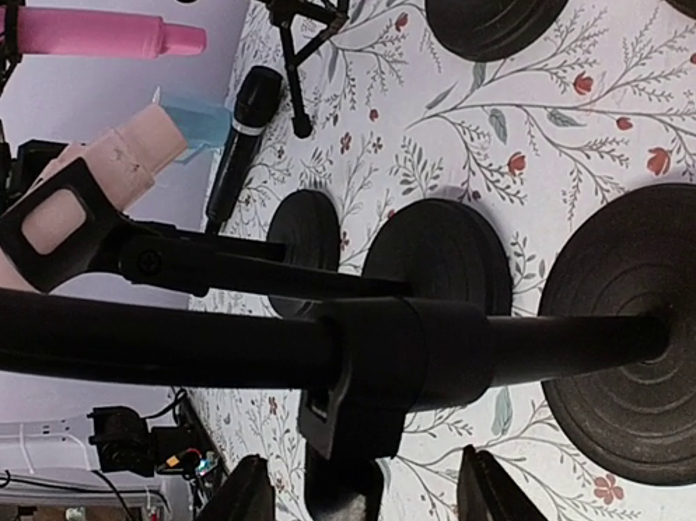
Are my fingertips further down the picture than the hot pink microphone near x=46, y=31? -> Yes.
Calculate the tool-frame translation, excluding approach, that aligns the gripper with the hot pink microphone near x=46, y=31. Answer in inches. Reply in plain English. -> The sideways and vertical offset from the gripper's axis to the hot pink microphone near x=46, y=31 is 8.0 inches left and 3.9 inches up.
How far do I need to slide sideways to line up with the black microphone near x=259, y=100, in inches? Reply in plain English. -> Laterally, the black microphone near x=259, y=100 lies away from the gripper tips by 4.1 inches left.
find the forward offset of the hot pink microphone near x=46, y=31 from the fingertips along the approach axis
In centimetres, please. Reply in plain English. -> In the pointing direction, the distance still to close between the jaws and the hot pink microphone near x=46, y=31 is 21.8 centimetres.
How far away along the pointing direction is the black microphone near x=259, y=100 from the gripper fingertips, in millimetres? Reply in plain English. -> To be level with the black microphone near x=259, y=100, the gripper must still advance 436 millimetres.
